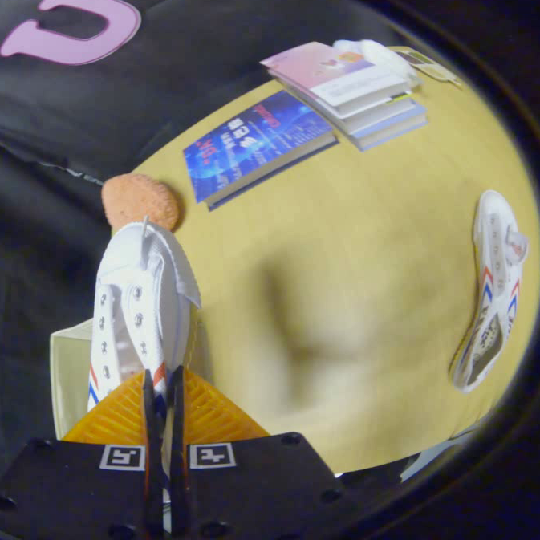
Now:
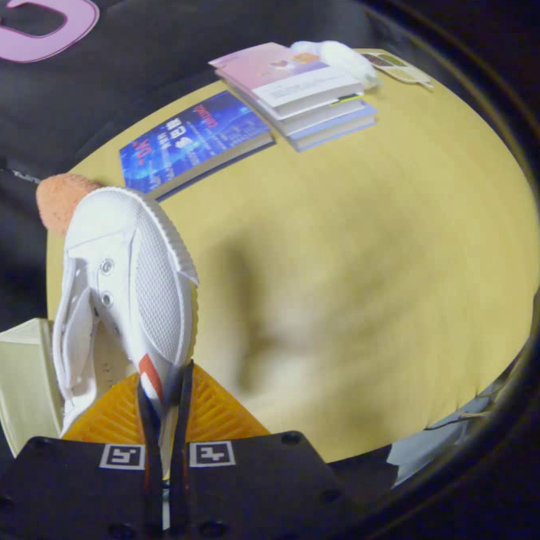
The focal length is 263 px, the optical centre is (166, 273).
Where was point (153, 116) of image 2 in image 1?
[213, 117]
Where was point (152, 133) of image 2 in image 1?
[215, 133]
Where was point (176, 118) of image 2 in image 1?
[237, 118]
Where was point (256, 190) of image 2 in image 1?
[324, 190]
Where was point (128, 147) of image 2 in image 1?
[192, 147]
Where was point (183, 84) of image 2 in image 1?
[236, 85]
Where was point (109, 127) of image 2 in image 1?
[169, 128]
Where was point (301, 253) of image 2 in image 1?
[370, 255]
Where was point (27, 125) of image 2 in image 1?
[86, 127]
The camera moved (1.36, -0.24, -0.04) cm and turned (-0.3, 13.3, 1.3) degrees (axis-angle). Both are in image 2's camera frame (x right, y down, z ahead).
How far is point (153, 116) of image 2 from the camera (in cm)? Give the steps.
In image 1: (213, 117)
Lens distortion: too large to triangulate
Depth ~ 51.3 cm
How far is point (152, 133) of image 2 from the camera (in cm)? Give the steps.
In image 1: (215, 133)
Lens distortion: too large to triangulate
Depth ~ 44.9 cm
